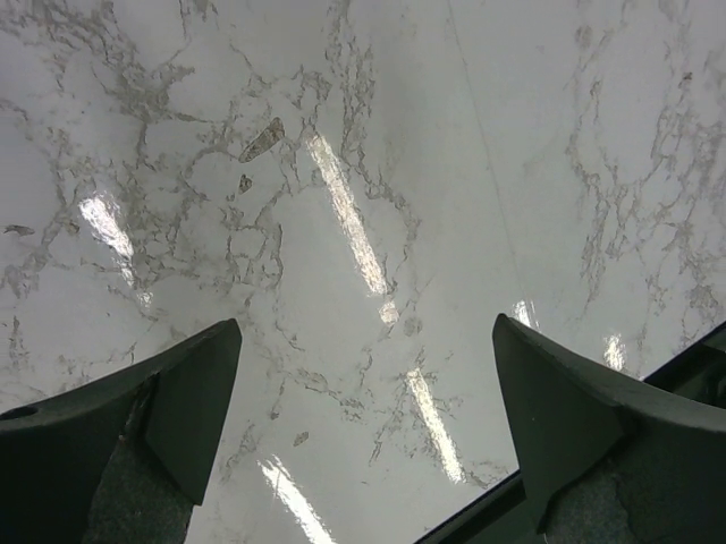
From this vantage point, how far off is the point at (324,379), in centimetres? 25 centimetres
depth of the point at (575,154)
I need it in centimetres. 28 centimetres
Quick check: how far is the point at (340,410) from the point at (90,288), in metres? 0.15 metres
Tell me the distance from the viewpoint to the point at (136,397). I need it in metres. 0.08 metres
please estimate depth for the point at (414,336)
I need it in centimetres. 27 centimetres
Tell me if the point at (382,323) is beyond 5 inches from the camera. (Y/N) Y
